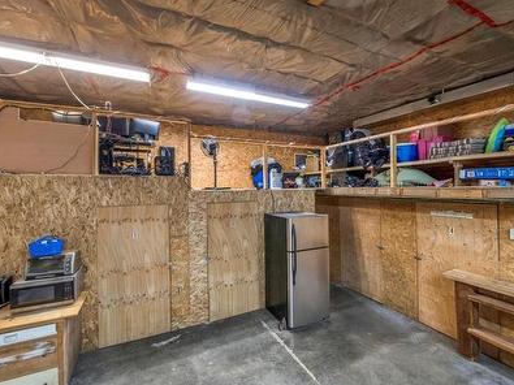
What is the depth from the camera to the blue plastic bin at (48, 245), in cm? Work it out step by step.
Edge pixels: (27, 248), (64, 244)
Actual size parallel to the image plane ≈ 38.6 cm
Size in pixels = √((64 - 27)² + (248 - 244)²) = 37 px
Focal length ≈ 230 px
Depth = focal length × actual size / size in pixels = 230 × 38.6 / 37 = 239.9 cm
